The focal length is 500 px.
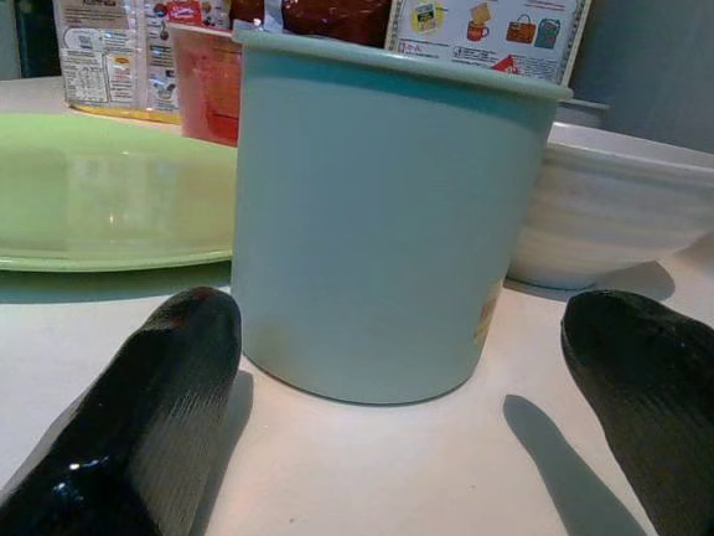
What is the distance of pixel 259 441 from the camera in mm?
111

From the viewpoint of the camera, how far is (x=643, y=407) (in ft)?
0.25

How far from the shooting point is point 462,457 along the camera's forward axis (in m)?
0.12

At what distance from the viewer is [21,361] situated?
4.89 inches

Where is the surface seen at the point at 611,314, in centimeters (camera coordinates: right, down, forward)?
(4.4, 0.8, 8.6)

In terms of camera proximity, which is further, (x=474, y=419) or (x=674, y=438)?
(x=474, y=419)

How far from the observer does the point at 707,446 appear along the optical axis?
64 millimetres

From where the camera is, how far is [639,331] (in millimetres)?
77

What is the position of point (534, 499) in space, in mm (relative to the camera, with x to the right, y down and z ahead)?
(39, 50, 107)

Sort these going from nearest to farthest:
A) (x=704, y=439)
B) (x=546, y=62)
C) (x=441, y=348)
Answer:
(x=704, y=439)
(x=441, y=348)
(x=546, y=62)

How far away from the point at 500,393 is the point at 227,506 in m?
0.08

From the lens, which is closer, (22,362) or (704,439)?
(704,439)

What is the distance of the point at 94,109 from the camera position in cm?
46.0

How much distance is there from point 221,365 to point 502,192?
0.237ft

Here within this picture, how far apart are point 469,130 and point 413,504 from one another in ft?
0.25

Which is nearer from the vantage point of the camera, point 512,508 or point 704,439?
point 704,439

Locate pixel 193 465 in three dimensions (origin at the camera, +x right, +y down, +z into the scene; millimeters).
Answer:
(-25, 30, 76)

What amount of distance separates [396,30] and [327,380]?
35.0 cm

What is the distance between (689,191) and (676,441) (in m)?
0.13

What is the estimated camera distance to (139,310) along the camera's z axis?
15.5 centimetres

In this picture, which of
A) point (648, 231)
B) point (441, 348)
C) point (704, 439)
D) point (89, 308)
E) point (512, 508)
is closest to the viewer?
point (704, 439)

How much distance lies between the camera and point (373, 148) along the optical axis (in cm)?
10.2

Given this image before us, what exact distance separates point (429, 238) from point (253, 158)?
4.6cm
